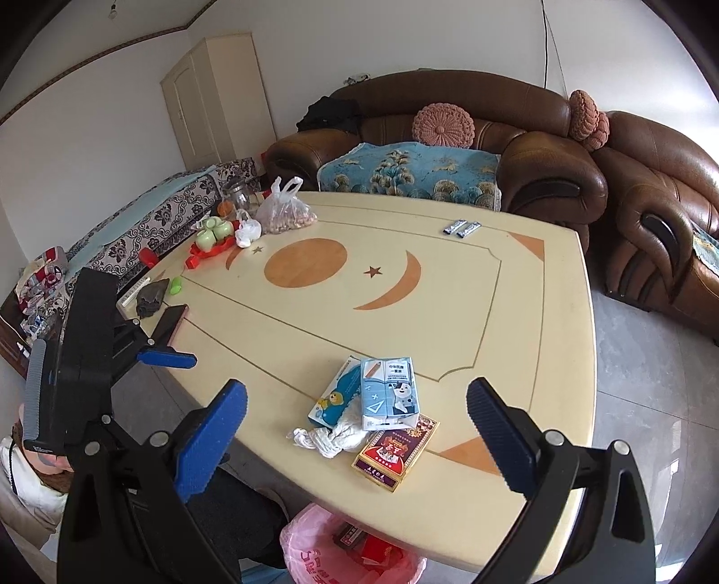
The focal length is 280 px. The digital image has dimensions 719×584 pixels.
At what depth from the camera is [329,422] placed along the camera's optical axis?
0.328 metres

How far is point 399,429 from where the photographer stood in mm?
304

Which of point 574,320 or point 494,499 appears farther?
point 574,320

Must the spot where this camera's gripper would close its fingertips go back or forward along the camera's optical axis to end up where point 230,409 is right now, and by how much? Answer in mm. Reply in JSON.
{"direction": "back", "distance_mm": 35}

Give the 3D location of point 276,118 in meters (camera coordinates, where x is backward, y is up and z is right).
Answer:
(-2.278, 1.887, -0.811)

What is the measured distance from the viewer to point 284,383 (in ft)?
1.339

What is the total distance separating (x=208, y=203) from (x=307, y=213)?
1.392 meters

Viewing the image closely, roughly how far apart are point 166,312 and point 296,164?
1230 millimetres

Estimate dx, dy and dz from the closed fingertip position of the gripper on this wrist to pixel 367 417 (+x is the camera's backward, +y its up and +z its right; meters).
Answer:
(-0.154, -0.087, 0.012)

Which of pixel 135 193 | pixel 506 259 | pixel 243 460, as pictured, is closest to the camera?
pixel 506 259

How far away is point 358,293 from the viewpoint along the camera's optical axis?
0.528 m

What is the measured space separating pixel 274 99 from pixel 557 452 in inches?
119.63

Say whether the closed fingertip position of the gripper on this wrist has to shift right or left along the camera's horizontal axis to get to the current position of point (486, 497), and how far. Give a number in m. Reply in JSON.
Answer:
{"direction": "right", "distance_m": 0.152}

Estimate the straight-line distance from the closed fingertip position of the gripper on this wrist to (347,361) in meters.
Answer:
0.272

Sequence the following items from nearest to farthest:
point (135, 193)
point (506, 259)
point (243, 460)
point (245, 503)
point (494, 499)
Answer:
point (494, 499)
point (245, 503)
point (506, 259)
point (243, 460)
point (135, 193)

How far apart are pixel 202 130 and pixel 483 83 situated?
8.665 ft

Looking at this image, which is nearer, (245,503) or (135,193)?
(245,503)

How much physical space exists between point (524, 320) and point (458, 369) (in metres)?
0.158

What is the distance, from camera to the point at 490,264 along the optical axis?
527 millimetres

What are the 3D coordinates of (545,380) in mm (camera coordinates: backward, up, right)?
(-326, -113, 278)

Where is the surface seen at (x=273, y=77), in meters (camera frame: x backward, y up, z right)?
(-1.913, 2.185, -0.798)

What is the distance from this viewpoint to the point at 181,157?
2.657m

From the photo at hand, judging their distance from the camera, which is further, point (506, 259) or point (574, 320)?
point (506, 259)

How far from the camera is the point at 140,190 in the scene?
2.360 m

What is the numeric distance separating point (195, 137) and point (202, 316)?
2.929 metres

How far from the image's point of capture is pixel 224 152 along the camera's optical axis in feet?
7.282

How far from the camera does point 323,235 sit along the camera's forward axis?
72.0 cm
